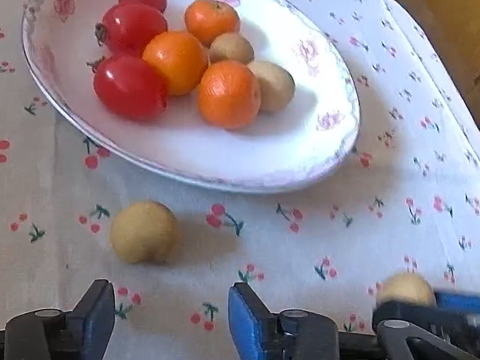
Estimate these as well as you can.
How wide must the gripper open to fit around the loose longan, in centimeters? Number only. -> 2.8
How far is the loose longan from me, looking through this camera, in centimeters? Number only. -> 18.1
